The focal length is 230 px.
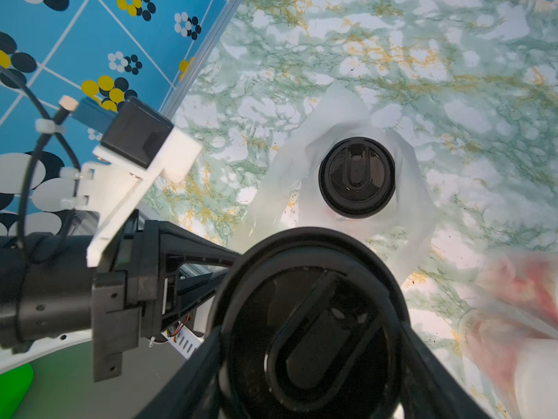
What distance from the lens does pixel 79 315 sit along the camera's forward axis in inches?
6.23

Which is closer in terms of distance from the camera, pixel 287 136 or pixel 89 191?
pixel 89 191

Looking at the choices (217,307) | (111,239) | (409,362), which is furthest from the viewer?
(111,239)

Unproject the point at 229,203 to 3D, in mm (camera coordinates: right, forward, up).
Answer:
(-96, 485, 12)

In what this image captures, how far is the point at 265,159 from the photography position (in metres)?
0.477

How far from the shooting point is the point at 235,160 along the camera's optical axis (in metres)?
0.495

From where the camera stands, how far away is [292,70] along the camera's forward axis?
488mm

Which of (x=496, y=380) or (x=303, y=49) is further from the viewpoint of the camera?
(x=303, y=49)

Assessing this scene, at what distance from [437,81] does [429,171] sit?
164mm

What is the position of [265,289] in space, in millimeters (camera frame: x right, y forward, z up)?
(-4, 88, -28)

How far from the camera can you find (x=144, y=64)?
0.513 meters

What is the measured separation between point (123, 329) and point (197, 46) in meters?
0.610

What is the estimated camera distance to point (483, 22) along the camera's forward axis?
15.67 inches

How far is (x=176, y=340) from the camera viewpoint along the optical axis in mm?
465

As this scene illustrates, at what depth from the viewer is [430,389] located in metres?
0.058

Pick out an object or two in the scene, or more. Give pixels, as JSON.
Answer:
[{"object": "carrier bag", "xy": [417, 203]}]

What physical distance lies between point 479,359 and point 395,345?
12.63 inches

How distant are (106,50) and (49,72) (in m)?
0.095
